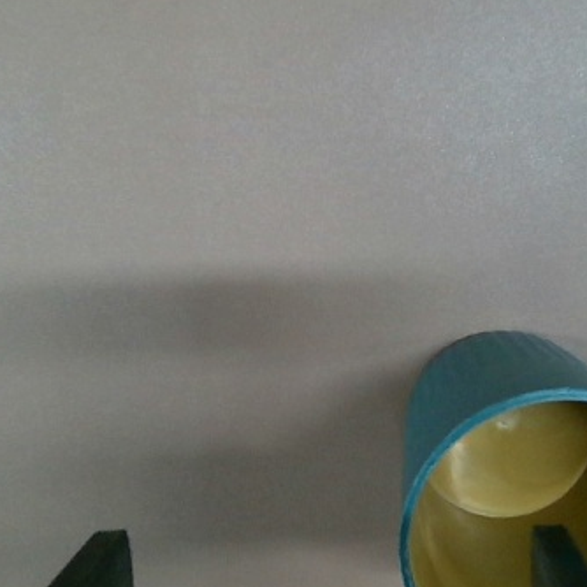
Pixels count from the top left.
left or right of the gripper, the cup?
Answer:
Right for the cup.
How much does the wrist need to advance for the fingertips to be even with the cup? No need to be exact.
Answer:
91 mm more.
